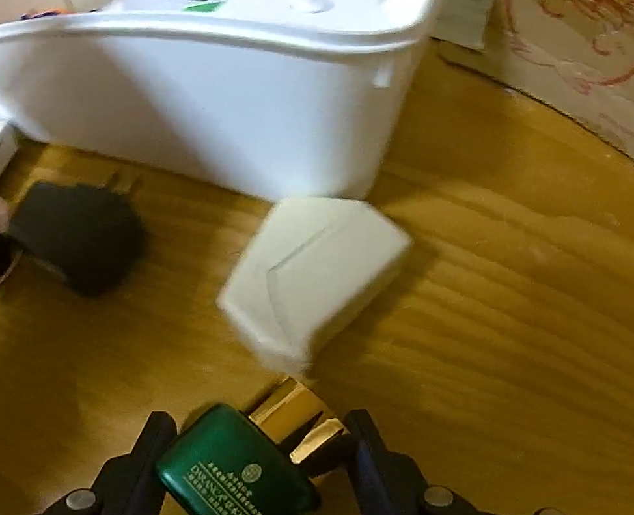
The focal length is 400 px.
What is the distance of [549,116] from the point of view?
212 millimetres

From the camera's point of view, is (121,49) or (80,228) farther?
(80,228)

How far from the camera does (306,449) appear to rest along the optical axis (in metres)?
0.08

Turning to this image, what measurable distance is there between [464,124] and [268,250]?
13.7 centimetres

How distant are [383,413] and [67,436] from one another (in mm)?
112

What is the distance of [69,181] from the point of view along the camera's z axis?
0.552ft

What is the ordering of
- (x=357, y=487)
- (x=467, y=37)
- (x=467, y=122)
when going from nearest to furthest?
(x=357, y=487) → (x=467, y=122) → (x=467, y=37)

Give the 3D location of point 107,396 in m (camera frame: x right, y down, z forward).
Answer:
(-0.073, 0.047, 0.121)

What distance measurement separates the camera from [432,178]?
6.90 inches

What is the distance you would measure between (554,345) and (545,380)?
16 millimetres

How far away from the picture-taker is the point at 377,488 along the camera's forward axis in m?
0.07

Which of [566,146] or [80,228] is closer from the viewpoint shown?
[80,228]

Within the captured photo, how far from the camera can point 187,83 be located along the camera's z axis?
109 mm

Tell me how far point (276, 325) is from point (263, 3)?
0.10 metres

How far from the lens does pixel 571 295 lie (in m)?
0.15

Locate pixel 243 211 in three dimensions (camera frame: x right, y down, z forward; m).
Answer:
(-0.029, -0.019, 0.160)

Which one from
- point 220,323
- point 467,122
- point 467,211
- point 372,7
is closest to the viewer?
point 372,7

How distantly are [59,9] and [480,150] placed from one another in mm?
345

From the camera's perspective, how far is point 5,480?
0.325 ft

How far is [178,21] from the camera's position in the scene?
0.282 feet

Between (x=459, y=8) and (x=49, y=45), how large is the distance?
27.7 cm

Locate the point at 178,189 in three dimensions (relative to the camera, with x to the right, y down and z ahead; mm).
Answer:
(-59, -30, 165)

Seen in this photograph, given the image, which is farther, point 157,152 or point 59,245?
point 157,152
